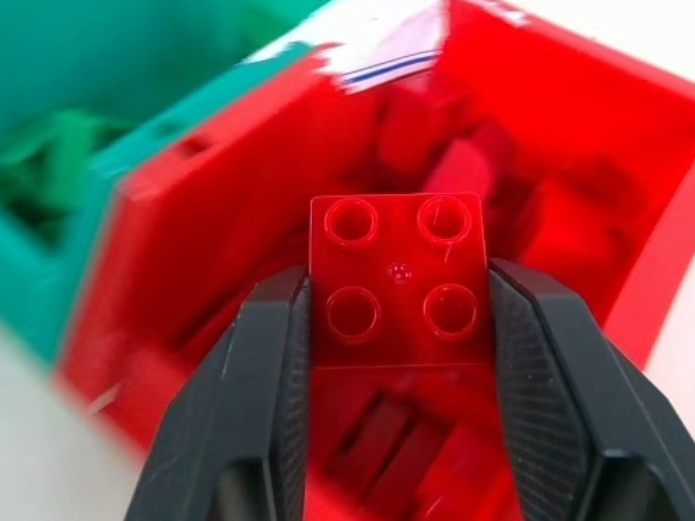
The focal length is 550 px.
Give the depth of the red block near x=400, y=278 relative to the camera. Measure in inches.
3.7in

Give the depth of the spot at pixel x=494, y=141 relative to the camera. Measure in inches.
8.0in

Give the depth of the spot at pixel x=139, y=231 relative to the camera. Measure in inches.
5.2in

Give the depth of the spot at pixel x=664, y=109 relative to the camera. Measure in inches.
6.9in

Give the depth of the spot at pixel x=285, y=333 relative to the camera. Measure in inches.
2.8in

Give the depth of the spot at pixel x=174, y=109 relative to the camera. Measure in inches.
5.8in

